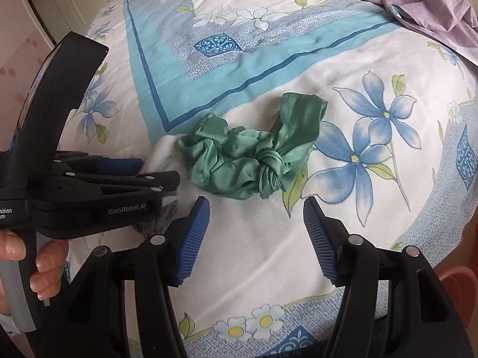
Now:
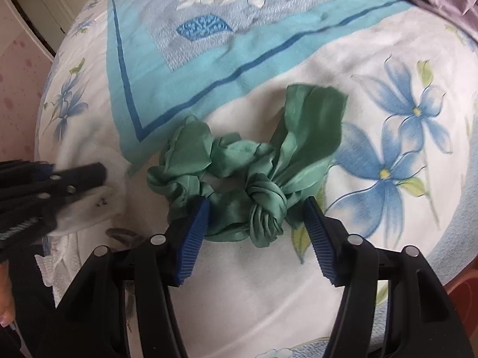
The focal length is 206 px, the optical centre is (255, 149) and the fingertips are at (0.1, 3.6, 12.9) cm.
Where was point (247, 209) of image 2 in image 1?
[257, 171]
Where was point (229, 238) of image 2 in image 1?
[237, 195]
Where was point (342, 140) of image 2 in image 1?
[320, 133]
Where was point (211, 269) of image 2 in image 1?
[220, 222]
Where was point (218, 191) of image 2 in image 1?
[233, 161]
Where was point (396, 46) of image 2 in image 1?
[376, 63]
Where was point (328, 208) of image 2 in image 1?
[309, 178]
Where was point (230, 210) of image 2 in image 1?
[245, 171]
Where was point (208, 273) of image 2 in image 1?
[217, 226]
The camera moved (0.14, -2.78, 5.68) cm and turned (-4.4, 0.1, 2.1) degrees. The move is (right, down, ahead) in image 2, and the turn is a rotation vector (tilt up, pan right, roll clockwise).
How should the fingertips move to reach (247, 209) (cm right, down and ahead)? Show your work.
In image 1: (257, 171)
Lens distortion: small
Corrected for the turn = (257, 171) rotated by (4.4, -0.1, -2.1) degrees = (257, 155)
Shift in y = 155 - 209 = -54 px
Pixels from centre = 155 - 149 = 6 px
Depth = (focal length · move down - pixels from centre · move ahead) / shift = (206 · (-2.78) - 6 · 5.68) / (-54) = (-572.68 - 34.08) / (-54) = -606.76 / (-54) = 11.2 cm
Right of the camera ≈ -0.5 cm
Down from the camera ≈ 3.4 cm
From the fingertips = (right, down, depth) - fingertips = (-0.5, 3.4, 11.2) - (0.1, 3.6, 12.9) = (-0.6, -0.2, -1.7) cm
Between the fingers? yes
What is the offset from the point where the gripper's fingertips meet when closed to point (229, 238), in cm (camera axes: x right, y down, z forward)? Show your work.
In image 1: (237, 195)
Lens distortion: too large to triangulate
Depth ≈ 11.6 cm
Right of the camera ≈ -1.6 cm
Down from the camera ≈ 5.4 cm
From the fingertips = (right, down, depth) - fingertips = (-1.6, 5.4, 11.6) - (0.1, 3.6, 12.9) = (-1.7, 1.8, -1.3) cm
Between the fingers? maybe
